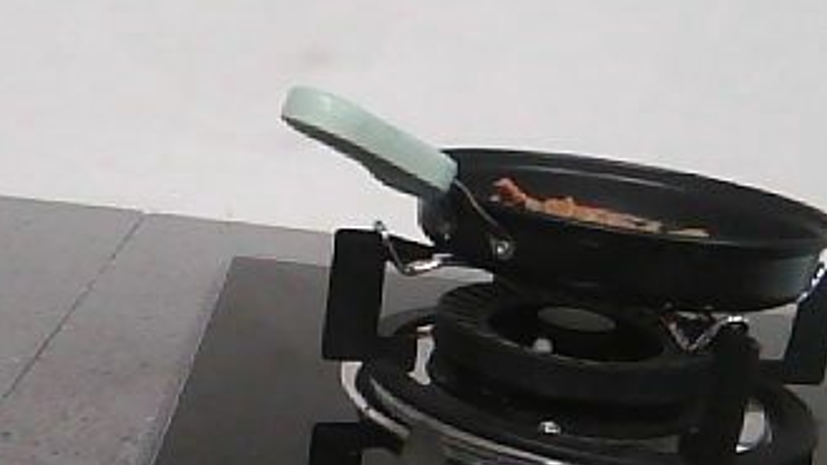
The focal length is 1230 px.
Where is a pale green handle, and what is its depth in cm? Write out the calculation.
Location: (370, 142)
Opposite edges: (284, 97), (448, 186)
Apparent size = sqrt((448 - 284)^2 + (186 - 97)^2) = 187 px
True size ≈ 6.1 cm
Distance = focal length * true size / apparent size = 1230 * 6.1 / 187 = 40.1 cm
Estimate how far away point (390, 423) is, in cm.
43.6
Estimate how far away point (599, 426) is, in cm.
43.2
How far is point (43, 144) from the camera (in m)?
0.72
